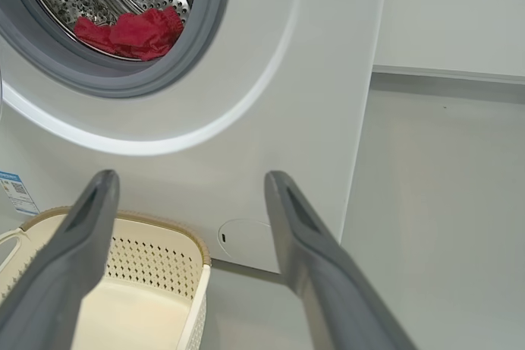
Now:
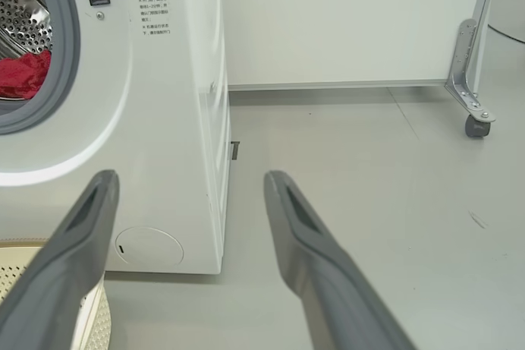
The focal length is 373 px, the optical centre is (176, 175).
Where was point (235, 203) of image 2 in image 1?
[348, 202]
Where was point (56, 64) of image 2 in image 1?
[195, 22]
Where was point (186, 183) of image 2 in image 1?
[321, 179]
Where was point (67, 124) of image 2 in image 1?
[192, 95]
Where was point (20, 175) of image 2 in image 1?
[129, 143]
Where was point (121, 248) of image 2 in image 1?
[223, 237]
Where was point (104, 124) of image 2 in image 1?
[236, 98]
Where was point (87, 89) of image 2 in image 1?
[225, 55]
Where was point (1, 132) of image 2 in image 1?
[118, 95]
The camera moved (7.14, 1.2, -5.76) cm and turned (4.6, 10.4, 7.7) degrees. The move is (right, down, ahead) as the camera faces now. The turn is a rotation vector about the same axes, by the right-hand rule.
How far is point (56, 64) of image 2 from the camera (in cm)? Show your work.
Match in image 1: (195, 22)
Lens distortion: small
Corrected for the turn = (195, 22) rotated by (-4.6, -10.4, -7.7) degrees = (109, 58)
Shift in x = 109 - 56 = 53 px
Pixels from centre = 109 - 176 = -67 px
Depth = (focal length · move right - pixels from centre · move ahead) / shift = (373 · 7.14 - (-67) · (-5.76)) / 53 = (2663.22 - 385.92) / 53 = 2277.3 / 53 = 43.0 cm
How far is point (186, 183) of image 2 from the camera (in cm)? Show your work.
Match in image 1: (321, 179)
Lens distortion: small
Corrected for the turn = (321, 179) rotated by (-4.6, -10.4, -7.7) degrees = (249, 194)
Shift in x = 249 - 186 = 63 px
Pixels from centre = 249 - 176 = 73 px
Depth = (focal length · move right - pixels from centre · move ahead) / shift = (373 · 7.14 - 73 · (-5.76)) / 63 = (2663.22 - (-420.48)) / 63 = 3083.7 / 63 = 48.9 cm
